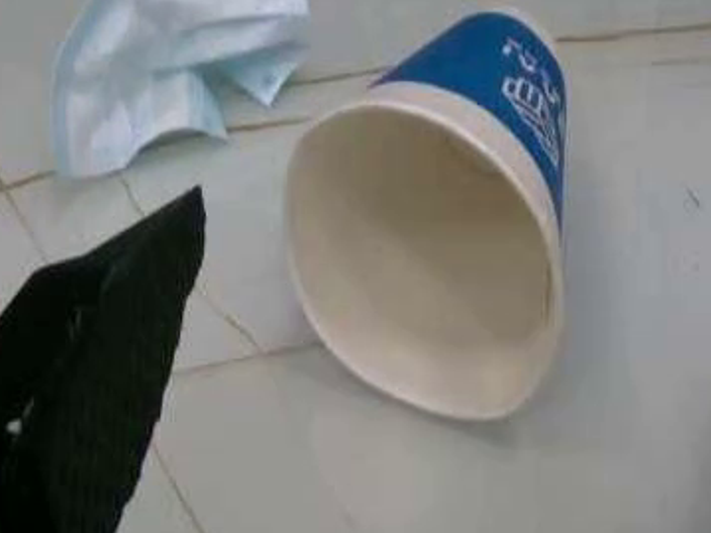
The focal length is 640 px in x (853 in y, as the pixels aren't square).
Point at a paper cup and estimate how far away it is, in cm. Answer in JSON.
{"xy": [399, 264], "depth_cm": 23.4}
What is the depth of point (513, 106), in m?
0.207
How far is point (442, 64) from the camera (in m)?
0.217
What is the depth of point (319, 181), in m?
0.211
